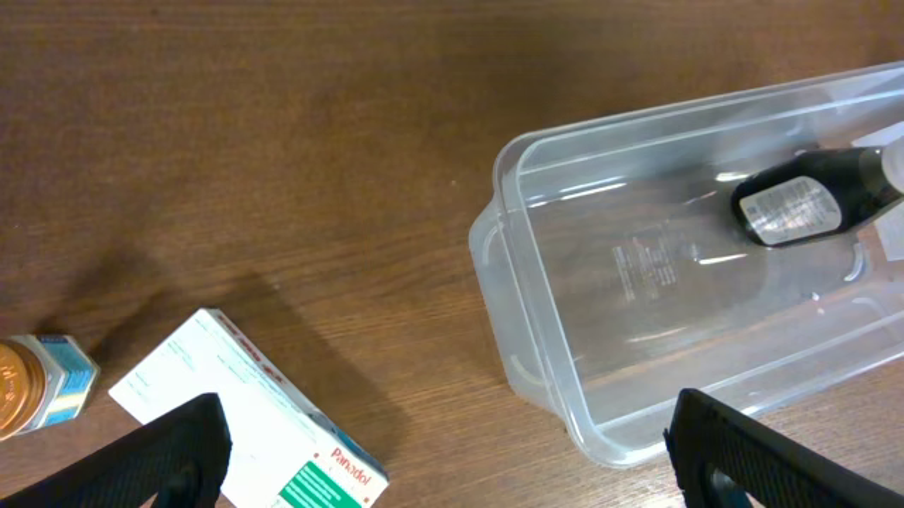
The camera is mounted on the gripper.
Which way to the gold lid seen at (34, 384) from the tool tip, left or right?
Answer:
Left
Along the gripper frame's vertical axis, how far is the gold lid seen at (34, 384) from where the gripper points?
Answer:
Down 2.0 inches
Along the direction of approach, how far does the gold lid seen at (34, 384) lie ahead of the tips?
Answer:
2.6 inches
